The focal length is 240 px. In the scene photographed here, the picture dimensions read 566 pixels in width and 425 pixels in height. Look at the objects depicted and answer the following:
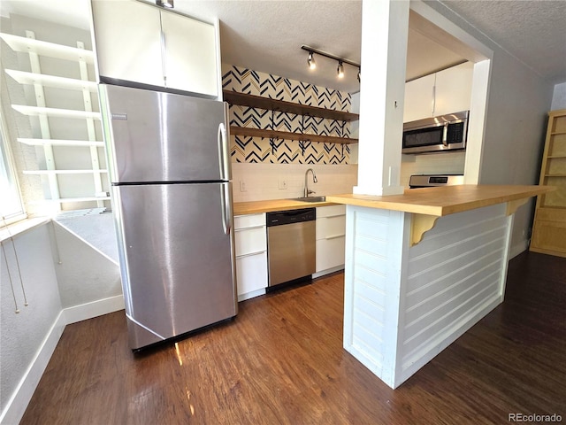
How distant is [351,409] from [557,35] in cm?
331

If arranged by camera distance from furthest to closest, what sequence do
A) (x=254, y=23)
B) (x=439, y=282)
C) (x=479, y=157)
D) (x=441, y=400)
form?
(x=479, y=157) → (x=254, y=23) → (x=439, y=282) → (x=441, y=400)

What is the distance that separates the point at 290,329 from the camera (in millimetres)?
1804

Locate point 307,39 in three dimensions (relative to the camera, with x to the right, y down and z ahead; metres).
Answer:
(0.20, -1.46, 1.98)

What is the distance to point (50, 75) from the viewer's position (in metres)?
1.71

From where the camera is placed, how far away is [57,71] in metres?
1.77

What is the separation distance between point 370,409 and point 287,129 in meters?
2.67

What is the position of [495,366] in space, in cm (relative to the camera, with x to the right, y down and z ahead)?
(127, 92, 141)

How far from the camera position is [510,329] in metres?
1.73

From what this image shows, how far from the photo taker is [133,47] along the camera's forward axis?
1.50 metres

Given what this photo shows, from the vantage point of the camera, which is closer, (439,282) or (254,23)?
(439,282)

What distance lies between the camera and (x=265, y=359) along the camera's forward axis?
152 cm

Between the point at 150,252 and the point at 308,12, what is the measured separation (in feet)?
6.44

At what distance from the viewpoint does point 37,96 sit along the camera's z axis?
5.65 feet

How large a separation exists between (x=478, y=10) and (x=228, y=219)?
2.35 meters

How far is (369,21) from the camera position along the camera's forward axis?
1335 millimetres

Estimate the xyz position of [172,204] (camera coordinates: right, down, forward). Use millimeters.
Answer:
(-729, -49, 1545)

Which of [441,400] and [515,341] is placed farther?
[515,341]

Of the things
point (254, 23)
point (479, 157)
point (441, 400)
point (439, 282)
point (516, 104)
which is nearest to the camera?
point (441, 400)

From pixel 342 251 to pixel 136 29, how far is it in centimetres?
264

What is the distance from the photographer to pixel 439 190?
1590mm

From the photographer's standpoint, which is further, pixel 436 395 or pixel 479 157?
pixel 479 157

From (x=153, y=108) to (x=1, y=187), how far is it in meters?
1.15
